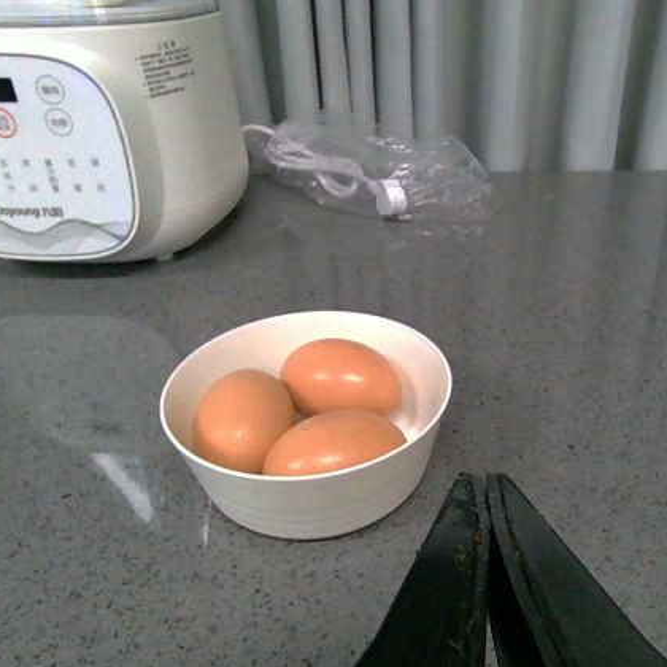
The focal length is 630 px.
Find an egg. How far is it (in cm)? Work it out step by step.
Position in the image: (335, 440)
Edges: (267, 457), (395, 425)
Span in pixels = √((395 - 267)² + (457 - 425)²) = 132 px
Actual span ≈ 5.1 cm
Depth = focal length × actual span / span in pixels = 630 × 5.1 / 132 = 24.3 cm
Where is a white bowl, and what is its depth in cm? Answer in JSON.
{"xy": [335, 504], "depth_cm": 23.0}
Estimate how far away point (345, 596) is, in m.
0.230
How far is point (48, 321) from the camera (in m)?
0.411
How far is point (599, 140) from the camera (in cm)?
69.7
